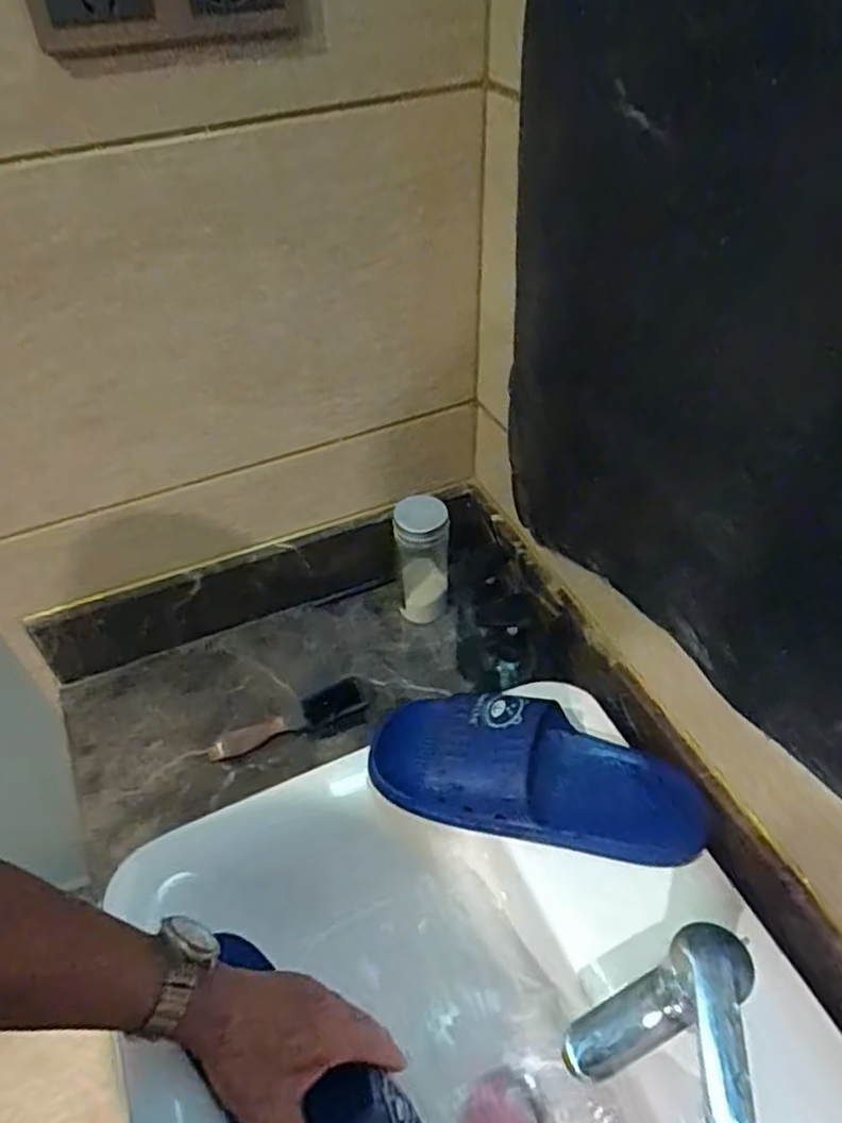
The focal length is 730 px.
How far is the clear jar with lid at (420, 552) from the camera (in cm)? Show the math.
Edges: (417, 494), (430, 622)
Actual size across the view ≈ 14.0 cm
Apparent size = sqrt((430 - 417)^2 + (622 - 494)^2) = 129 px
Depth = focal length * actual size / apparent size = 730 * 14.0 / 129 = 79.2 cm
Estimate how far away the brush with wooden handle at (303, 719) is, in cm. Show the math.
Edges: (211, 762), (365, 691)
Actual size across the view ≈ 17.4 cm
Apparent size = sqrt((365 - 211)^2 + (762 - 691)^2) = 170 px
Depth = focal length * actual size / apparent size = 730 * 17.4 / 170 = 74.7 cm
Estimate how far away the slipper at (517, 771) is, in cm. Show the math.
Edges: (372, 741), (707, 809)
Actual size across the view ≈ 27.1 cm
Apparent size = sqrt((707 - 372)^2 + (809 - 741)^2) = 342 px
Depth = focal length * actual size / apparent size = 730 * 27.1 / 342 = 57.8 cm
